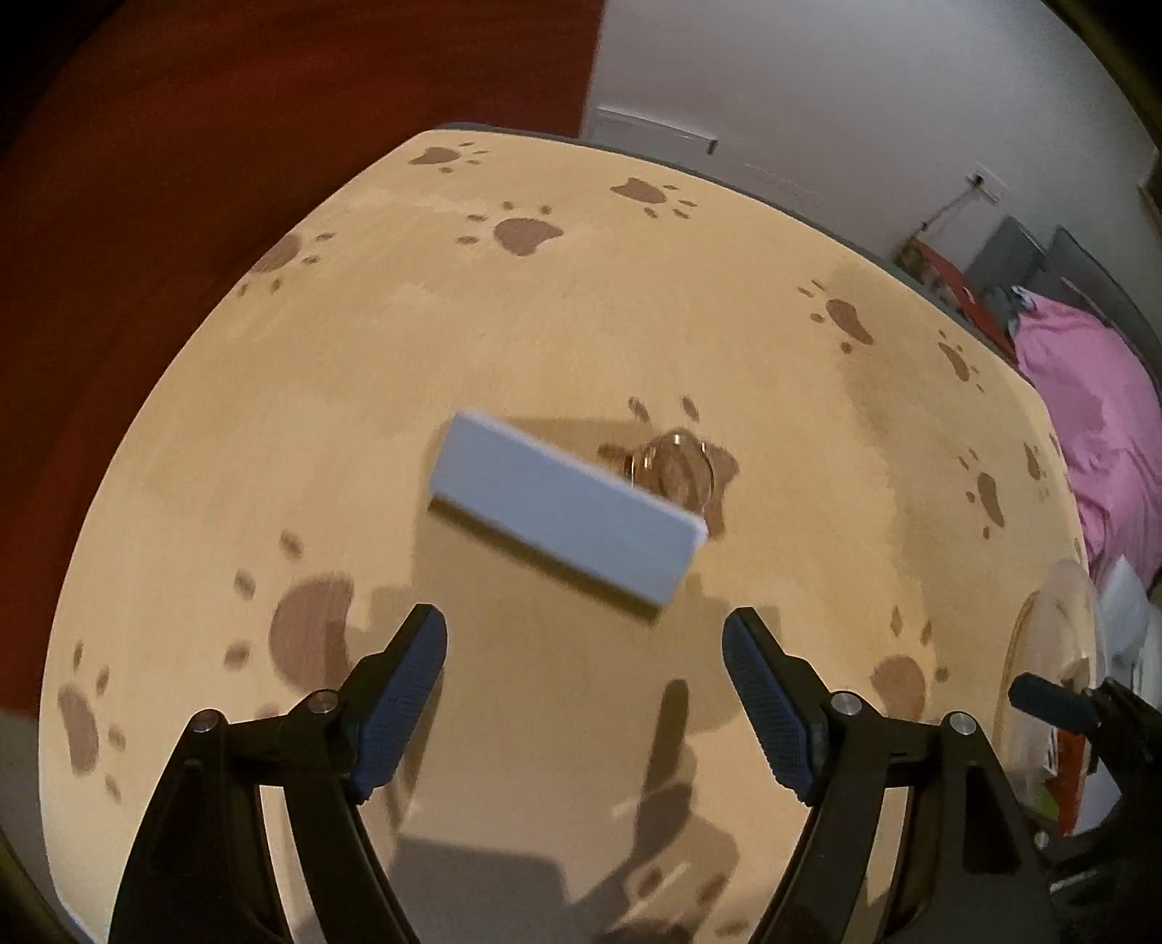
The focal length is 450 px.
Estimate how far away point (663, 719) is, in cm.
13.5
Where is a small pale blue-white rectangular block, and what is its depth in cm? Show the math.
Pixel: (571, 504)
Endpoints: (441, 446), (688, 569)
Apparent size = √((688 - 441)² + (569 - 446)²) = 276 px
Real size ≈ 8.9 cm
Depth = focal length · real size / apparent size = 450 · 8.9 / 276 = 14.5 cm
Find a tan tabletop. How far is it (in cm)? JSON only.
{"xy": [551, 314], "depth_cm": 20.2}
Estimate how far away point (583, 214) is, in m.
0.247
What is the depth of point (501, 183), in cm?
25.4
